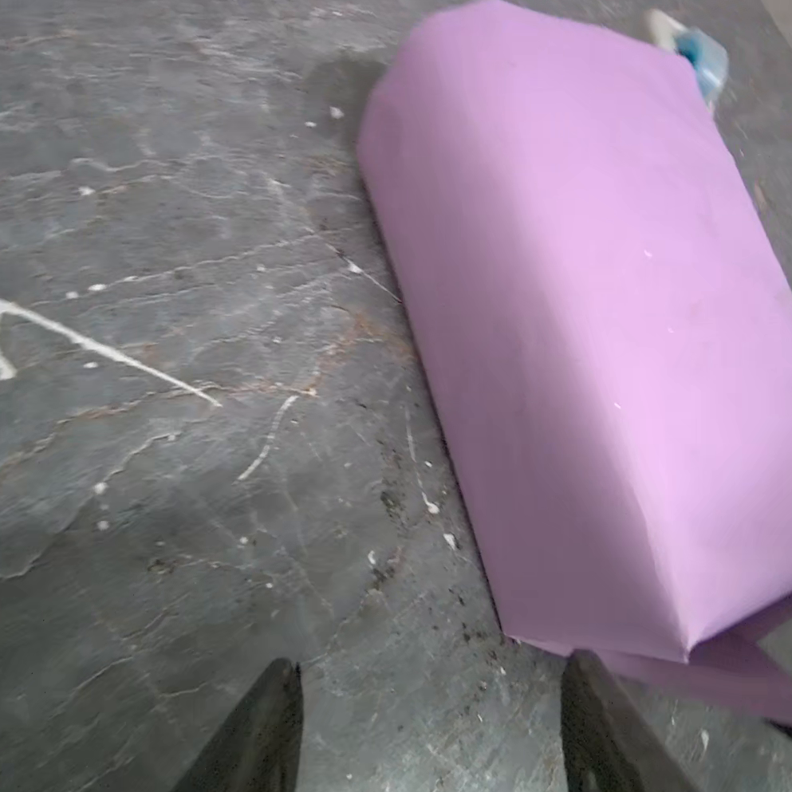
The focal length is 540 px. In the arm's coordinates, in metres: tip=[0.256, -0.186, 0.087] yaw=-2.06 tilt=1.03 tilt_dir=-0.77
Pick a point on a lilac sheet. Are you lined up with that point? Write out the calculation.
Lilac sheet: pixel (683, 470)
Where the gripper would land, going straight down: (317, 699)
Gap right in the image ≈ 0.078 m
Gap up in the image ≈ 0.052 m
Image right, in the arm's axes = (cos(yaw), sin(yaw)) = (cos(-2.06), sin(-2.06)) = (-0.470, -0.883)
Image up, in the arm's axes = (-sin(yaw), cos(yaw)) = (0.883, -0.470)
Move = gap right · image right + gap up · image up = 0.078 · (-0.470, -0.883) + 0.052 · (0.883, -0.470) = (0.009, -0.093) m
Target = tip + move = (0.256, -0.186) + (0.009, -0.093) = (0.265, -0.279) m
Length of the move = √(0.009² + (-0.093)²) = 0.093 m
Lined up (within 0.02 m)? 0.093 ≥ 0.02, so no
